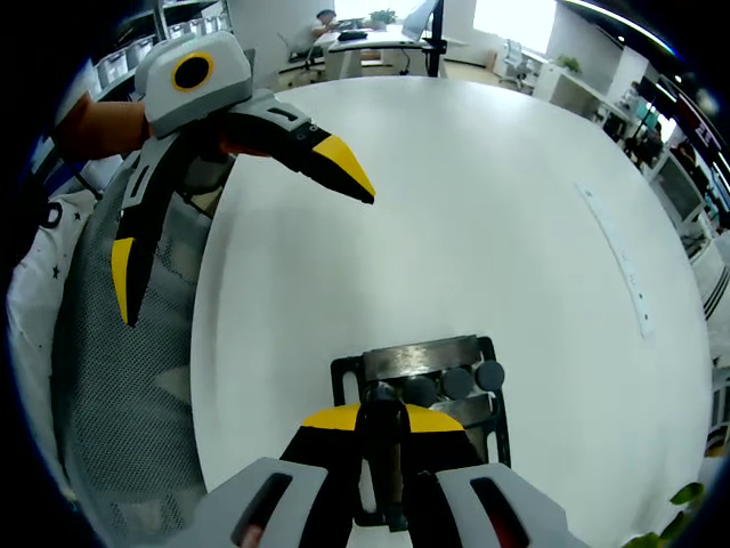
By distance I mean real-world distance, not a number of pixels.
From point (493, 420) to point (462, 246) it is 17.0 centimetres.
Between point (569, 324) and point (267, 102), the distance is 34.3 centimetres.
The depth of point (404, 361) is 15.1 centimetres.
The camera sees point (267, 102) at a depth of 12.2 centimetres.
The estimated depth of point (270, 364) from the camera is 19.4 centimetres.
From the viewpoint of this photo, point (569, 324) is 19.8 centimetres away.
The distance separating point (270, 364) and point (340, 340) is roughly 6.7 centimetres.
